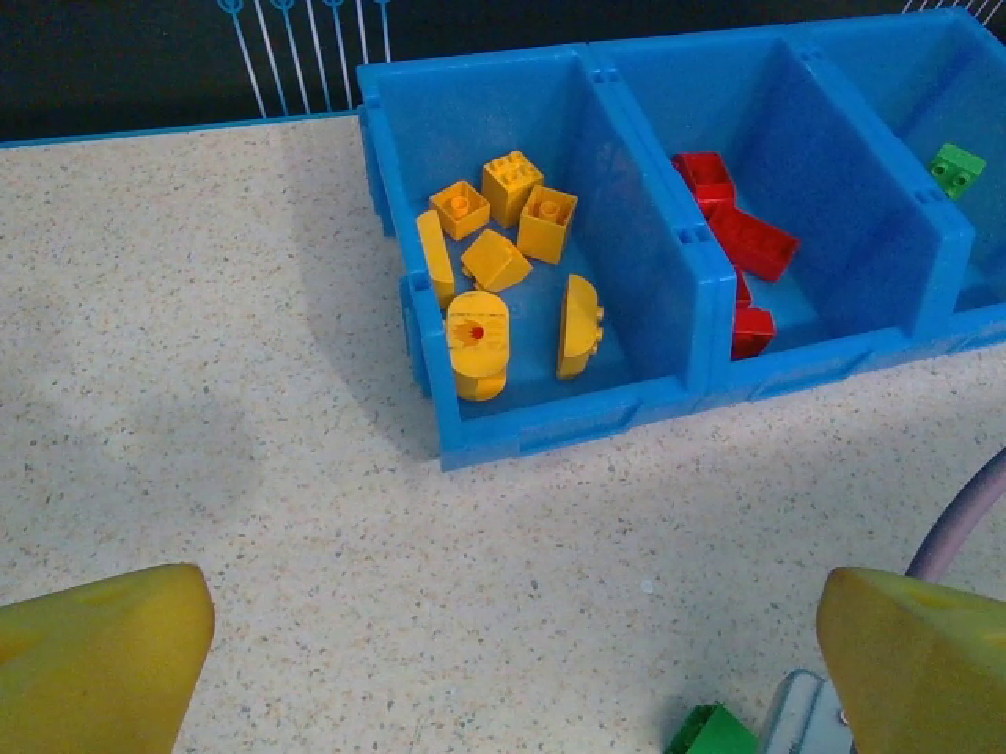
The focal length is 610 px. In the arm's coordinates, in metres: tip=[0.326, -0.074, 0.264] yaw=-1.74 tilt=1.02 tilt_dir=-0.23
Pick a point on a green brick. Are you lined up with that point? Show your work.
Green brick: pixel (711, 731)
Going straight down, the gripper lands at: (463, 702)
Offset right in the image ≈ 0.115 m
Offset up in the image ≈ -0.012 m
Image right, in the arm's axes = (cos(yaw), sin(yaw)) = (cos(-1.74), sin(-1.74)) = (-0.168, -0.986)
Image up, in the arm's axes = (-sin(yaw), cos(yaw)) = (0.986, -0.168)
Move = offset right * image right + offset up * image up = 0.115 * (-0.168, -0.986) + (-0.012) * (0.986, -0.168) = (-0.031, -0.111) m
New position = tip + move = (0.326, -0.074) + (-0.031, -0.111) = (0.295, -0.185) m
Distance to move = sqrt((-0.031)^2 + (-0.111)^2) = 0.115 m
Lined up (within 0.02 m)? 0.115 >= 0.02, so no
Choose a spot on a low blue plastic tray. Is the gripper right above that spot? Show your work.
Low blue plastic tray: pixel (826, 121)
Going straight down, the gripper lands at: (463, 702)
Offset right in the image ≈ 0.220 m
Offset up in the image ≈ 0.337 m
Image right, in the arm's axes = (cos(yaw), sin(yaw)) = (cos(-1.74), sin(-1.74)) = (-0.168, -0.986)
Image up, in the arm's axes = (-sin(yaw), cos(yaw)) = (0.986, -0.168)
Move = offset right * image right + offset up * image up = 0.220 * (-0.168, -0.986) + 0.337 * (0.986, -0.168) = (0.295, -0.274) m
New position = tip + move = (0.326, -0.074) + (0.295, -0.274) = (0.621, -0.348) m
Distance to move = sqrt(0.295^2 + (-0.274)^2) = 0.403 m
Lined up (within 0.02 m)? 0.403 >= 0.02, so no
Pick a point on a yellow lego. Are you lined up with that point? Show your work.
Yellow lego: pixel (511, 176)
Going straight down, the gripper lands at: (463, 702)
Offset right in the image ≈ 0.016 m
Offset up in the image ≈ 0.325 m
Image right, in the arm's axes = (cos(yaw), sin(yaw)) = (cos(-1.74), sin(-1.74)) = (-0.168, -0.986)
Image up, in the arm's axes = (-sin(yaw), cos(yaw)) = (0.986, -0.168)
Move = offset right * image right + offset up * image up = 0.016 * (-0.168, -0.986) + 0.325 * (0.986, -0.168) = (0.318, -0.070) m
New position = tip + move = (0.326, -0.074) + (0.318, -0.070) = (0.644, -0.144) m
Distance to move = sqrt(0.318^2 + (-0.070)^2) = 0.326 m
Lined up (within 0.02 m)? 0.326 >= 0.02, so no
